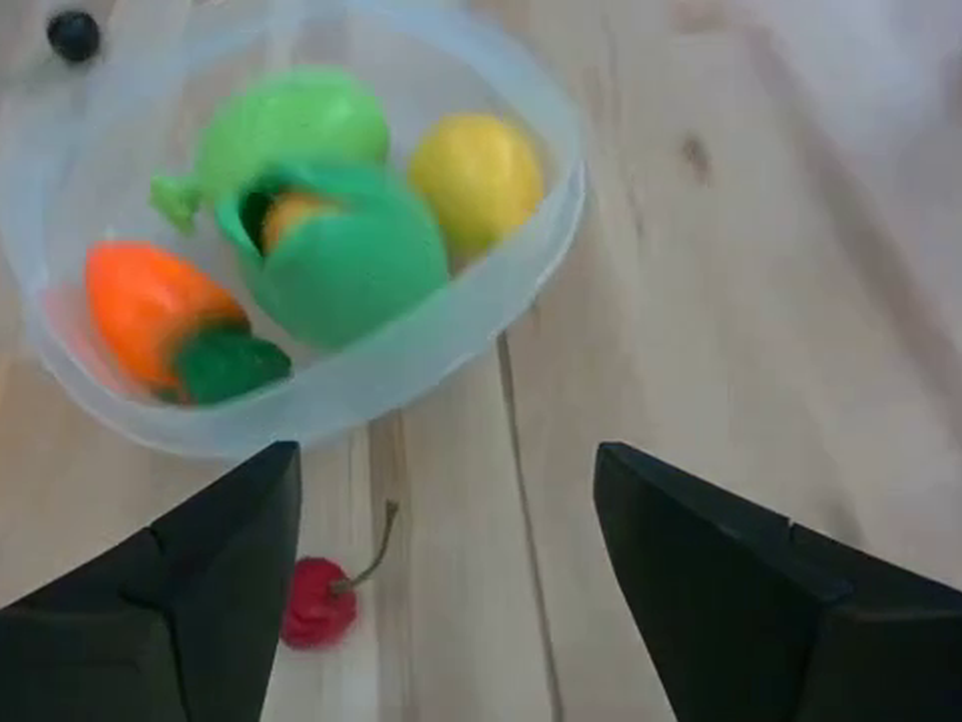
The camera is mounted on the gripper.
- Cropping in from just one edge, from which edge, top or bottom, would the yellow lemon at <475, 167> survive longer than the stem at <341, 588>?
= bottom
- If objects were handed over in order from the top of the image to the bottom, which of the stem at <341, 588> or the yellow lemon at <475, 167> would be handed over last?
= the stem
